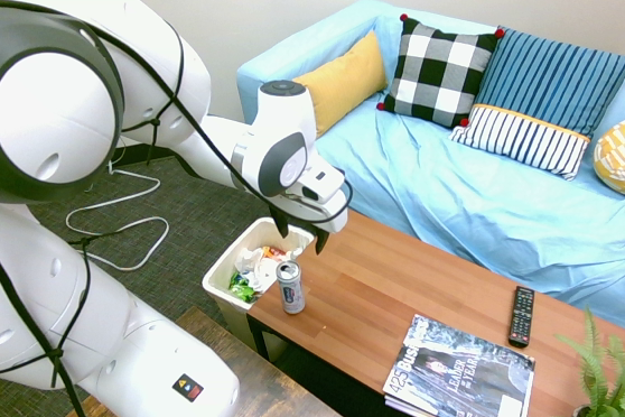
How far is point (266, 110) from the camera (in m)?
0.634
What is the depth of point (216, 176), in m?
0.652
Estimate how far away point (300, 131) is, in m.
0.654
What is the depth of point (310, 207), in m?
0.788
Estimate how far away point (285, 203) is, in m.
0.825
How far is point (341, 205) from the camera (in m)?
0.763
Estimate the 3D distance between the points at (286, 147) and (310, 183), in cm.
11.9
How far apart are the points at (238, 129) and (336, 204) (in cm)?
20.9
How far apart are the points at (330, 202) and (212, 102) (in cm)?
34.7
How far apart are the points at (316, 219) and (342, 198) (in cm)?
6.7
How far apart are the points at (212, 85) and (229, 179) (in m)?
0.237
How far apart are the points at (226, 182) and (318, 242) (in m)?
0.259
